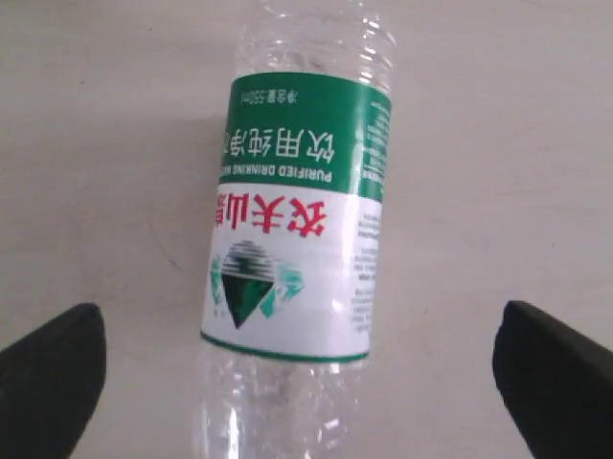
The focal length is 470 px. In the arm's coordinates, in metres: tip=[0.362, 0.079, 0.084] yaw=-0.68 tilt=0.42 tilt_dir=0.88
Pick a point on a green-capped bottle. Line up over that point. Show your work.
Green-capped bottle: at (292, 239)
Going straight down, the gripper lands at: (301, 319)
Error right in the image ~ -0.004 m
Error up in the image ~ 0.024 m
Image right, in the arm's axes = (cos(yaw), sin(yaw)) = (cos(-0.68), sin(-0.68)) = (0.778, -0.629)
Image up, in the arm's axes = (-sin(yaw), cos(yaw)) = (0.629, 0.778)
Move = error right * image right + error up * image up = -0.004 * (0.778, -0.629) + 0.024 * (0.629, 0.778) = (0.012, 0.021) m
Target = tip + move = (0.362, 0.079) + (0.012, 0.021) = (0.374, 0.100) m
Length of the move = sqrt(0.012**2 + 0.021**2) = 0.024 m
Lined up before moving (within 0.02 m)? 0.024 >= 0.02, so no
